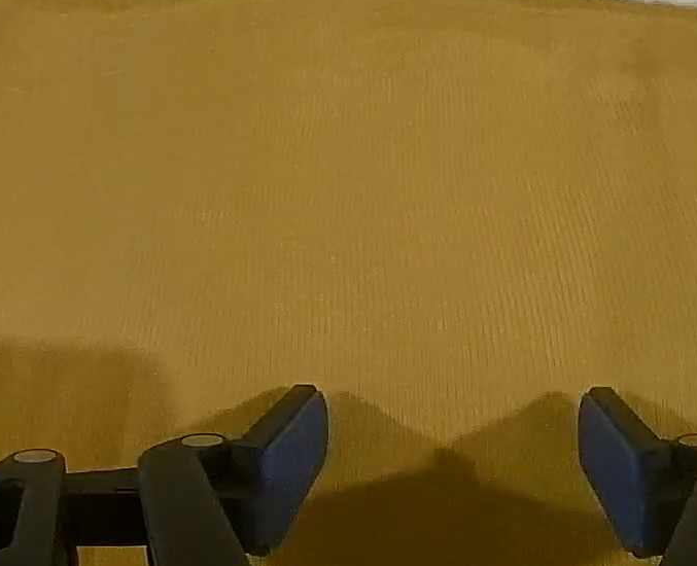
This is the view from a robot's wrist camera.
Between the spot at pixel <360, 275> and the mustard-yellow knitted garment at pixel <464, 213>, the distance is 1.3 inches.
distance from the spot at pixel <490, 547> to the spot at pixel <201, 186> is roughly 4.6 inches
Measured from the camera, the spot at pixel <490, 547> is 5.8 inches away.
The camera depth at the spot at pixel <428, 286> is 7.1 inches.
From the look of it, the spot at pixel <595, 405> is 5.1 inches from the camera.
